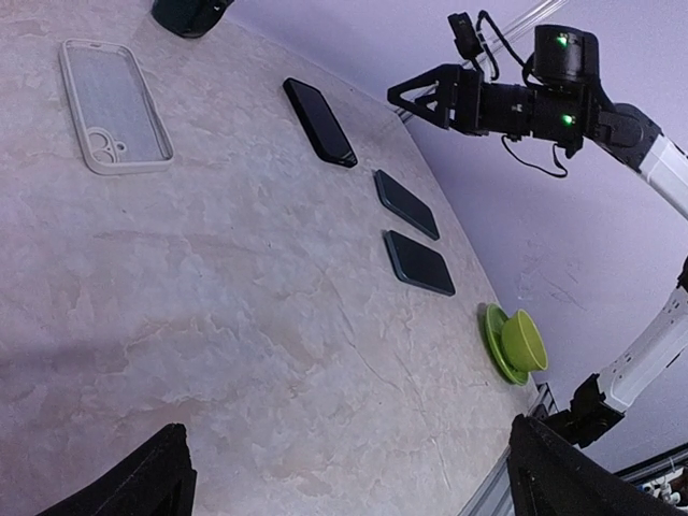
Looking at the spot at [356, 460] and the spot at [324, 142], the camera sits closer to the spot at [356, 460].
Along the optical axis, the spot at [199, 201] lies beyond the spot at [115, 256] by 0.075 m.
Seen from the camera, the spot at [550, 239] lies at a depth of 0.724 m.
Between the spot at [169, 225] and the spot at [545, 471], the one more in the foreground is the spot at [545, 471].
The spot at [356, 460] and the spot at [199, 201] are 0.233 m apart.
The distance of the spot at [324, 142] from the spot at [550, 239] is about 0.540 m.
